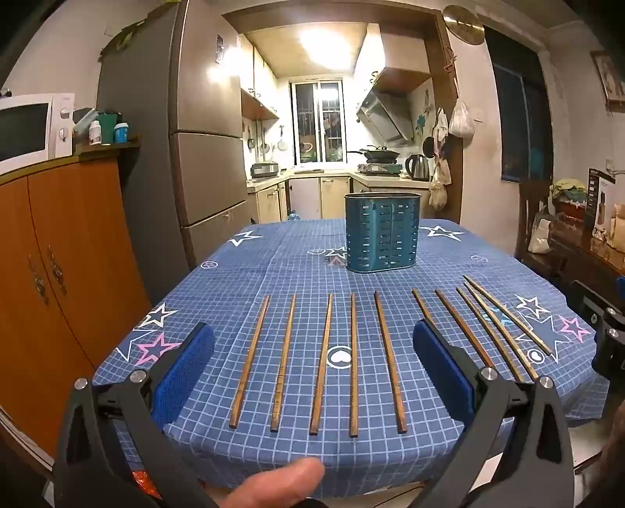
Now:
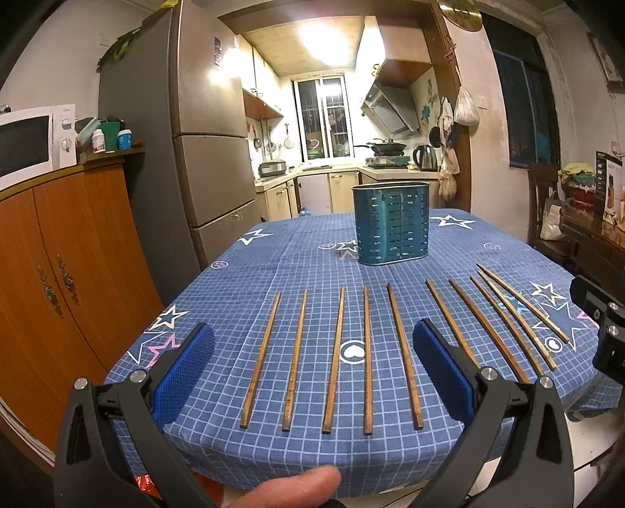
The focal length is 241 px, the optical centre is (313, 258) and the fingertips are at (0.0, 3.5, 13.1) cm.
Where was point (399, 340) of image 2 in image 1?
[385, 347]
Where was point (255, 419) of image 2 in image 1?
[244, 419]
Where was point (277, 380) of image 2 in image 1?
[265, 381]
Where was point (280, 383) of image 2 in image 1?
[268, 385]
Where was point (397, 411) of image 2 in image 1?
[382, 415]
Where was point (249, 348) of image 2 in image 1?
[238, 350]
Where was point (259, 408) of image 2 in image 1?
[247, 408]
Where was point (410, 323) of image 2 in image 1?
[395, 331]
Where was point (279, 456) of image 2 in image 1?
[268, 455]
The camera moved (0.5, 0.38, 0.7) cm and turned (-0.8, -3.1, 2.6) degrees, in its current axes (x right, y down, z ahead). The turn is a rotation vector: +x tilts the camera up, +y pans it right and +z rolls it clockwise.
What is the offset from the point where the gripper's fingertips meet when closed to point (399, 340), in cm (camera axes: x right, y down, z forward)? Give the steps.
In image 1: (385, 347)
Lens distortion: small
Corrected for the turn = (385, 347) rotated by (0.8, 3.1, -2.6) degrees = (403, 341)
Parallax in x = 403 - 399 = 4 px, too small to triangulate
Depth ≈ 24.9 cm
Right of the camera ≈ 9.7 cm
Down from the camera ≈ 9.2 cm
Offset = (right, down, depth) - fingertips = (9.7, 9.2, 24.9) - (0.0, 3.5, 13.1) = (9.7, 5.7, 11.8) cm
Between the fingers? no
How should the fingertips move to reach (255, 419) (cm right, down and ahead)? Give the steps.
In image 1: (244, 419)
Lens distortion: too large to triangulate
Depth ≈ 17.6 cm
Right of the camera ≈ -5.2 cm
Down from the camera ≈ 14.4 cm
Offset = (right, down, depth) - fingertips = (-5.2, 14.4, 17.6) - (0.0, 3.5, 13.1) = (-5.2, 10.9, 4.5) cm
Between the fingers? no
